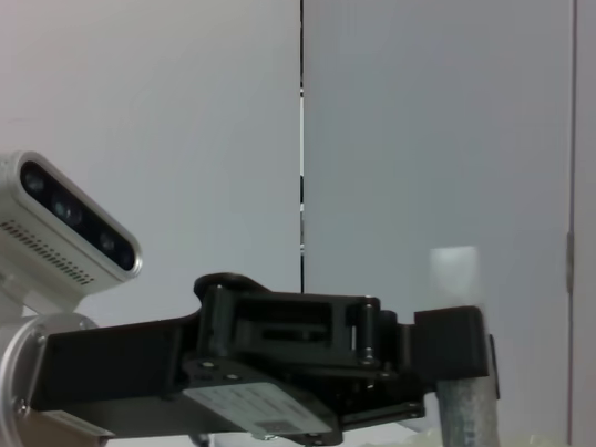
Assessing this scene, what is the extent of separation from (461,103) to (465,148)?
4.3 centimetres

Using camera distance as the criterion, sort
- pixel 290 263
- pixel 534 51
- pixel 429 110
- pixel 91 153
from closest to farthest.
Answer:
1. pixel 534 51
2. pixel 429 110
3. pixel 91 153
4. pixel 290 263

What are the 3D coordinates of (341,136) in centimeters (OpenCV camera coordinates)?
(5.2, -10.2, 79.0)

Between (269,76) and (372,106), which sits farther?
(269,76)

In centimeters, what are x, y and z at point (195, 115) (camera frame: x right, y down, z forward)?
(-12.2, -12.8, 80.3)

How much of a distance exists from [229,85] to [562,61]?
1.351 ft

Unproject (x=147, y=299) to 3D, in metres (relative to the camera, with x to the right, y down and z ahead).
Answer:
(-0.176, 0.089, 0.791)

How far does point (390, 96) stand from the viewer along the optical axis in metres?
0.711

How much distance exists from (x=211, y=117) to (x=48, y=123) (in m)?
0.182

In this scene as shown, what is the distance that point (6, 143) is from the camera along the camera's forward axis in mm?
719

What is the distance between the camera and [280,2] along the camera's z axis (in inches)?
33.19

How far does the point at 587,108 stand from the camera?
512 mm

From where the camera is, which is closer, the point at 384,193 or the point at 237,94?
the point at 384,193

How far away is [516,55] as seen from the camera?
0.567 m

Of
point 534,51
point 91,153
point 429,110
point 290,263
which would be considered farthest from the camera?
point 290,263

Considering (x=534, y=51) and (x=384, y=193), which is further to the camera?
(x=384, y=193)

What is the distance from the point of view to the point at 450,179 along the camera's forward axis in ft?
2.092

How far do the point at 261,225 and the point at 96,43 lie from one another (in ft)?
0.929

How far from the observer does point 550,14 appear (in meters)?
0.538

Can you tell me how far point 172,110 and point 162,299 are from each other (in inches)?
8.80

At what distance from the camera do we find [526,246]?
22.18 inches

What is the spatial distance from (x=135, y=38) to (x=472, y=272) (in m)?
0.455

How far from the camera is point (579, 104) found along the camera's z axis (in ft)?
1.695
